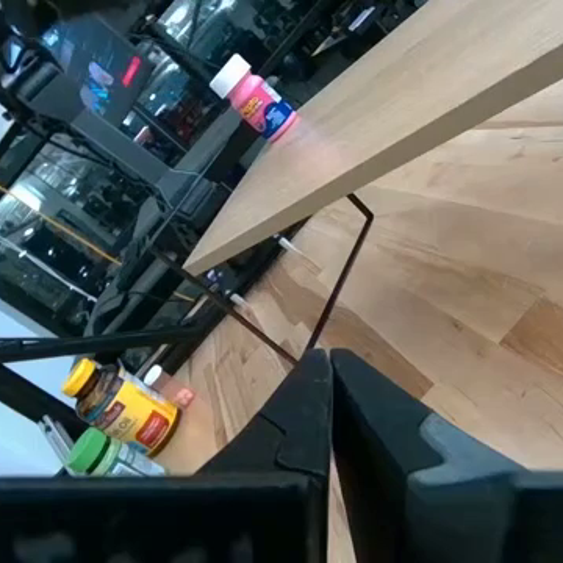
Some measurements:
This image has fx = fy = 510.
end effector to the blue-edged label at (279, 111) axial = 40.5cm
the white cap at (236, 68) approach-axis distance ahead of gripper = 41.2cm
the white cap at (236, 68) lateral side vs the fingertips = left
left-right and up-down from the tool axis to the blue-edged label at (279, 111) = left: 2.0cm, up: 3.8cm
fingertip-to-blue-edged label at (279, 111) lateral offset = left: 2.0cm
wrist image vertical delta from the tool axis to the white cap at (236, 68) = up: 7.6cm
